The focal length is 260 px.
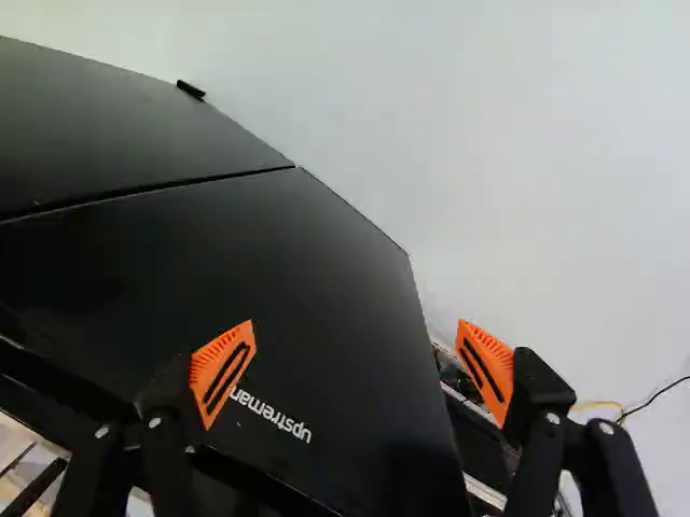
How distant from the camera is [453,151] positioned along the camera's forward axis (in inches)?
30.65

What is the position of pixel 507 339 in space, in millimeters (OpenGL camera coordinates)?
(607, -288, -1027)

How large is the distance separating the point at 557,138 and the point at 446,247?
436 mm

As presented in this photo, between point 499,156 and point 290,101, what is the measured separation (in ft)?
2.127

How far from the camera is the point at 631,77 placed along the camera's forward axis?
0.659 m

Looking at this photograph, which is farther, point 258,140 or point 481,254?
point 481,254

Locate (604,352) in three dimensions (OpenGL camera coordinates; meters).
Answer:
(0.993, -0.339, -1.006)

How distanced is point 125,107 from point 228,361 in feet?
1.734

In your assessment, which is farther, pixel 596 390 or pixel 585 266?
pixel 596 390

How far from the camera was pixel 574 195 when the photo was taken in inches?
31.18

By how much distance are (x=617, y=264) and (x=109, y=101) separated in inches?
54.89

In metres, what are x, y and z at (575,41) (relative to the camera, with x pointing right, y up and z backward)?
(0.573, 0.592, -0.645)

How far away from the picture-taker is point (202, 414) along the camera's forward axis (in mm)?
119

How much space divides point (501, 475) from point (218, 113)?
1.275m

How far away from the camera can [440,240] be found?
2.916 feet

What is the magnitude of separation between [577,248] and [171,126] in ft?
3.832

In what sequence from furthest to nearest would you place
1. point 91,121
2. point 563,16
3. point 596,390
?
point 596,390 > point 563,16 > point 91,121

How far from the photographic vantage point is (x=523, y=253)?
0.879 meters

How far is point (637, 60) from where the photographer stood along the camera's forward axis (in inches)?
25.32

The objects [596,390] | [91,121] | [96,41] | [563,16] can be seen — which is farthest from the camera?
[596,390]

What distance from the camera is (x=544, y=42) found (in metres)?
0.653

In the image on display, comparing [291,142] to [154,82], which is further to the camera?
[291,142]

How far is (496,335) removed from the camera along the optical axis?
1.021 m
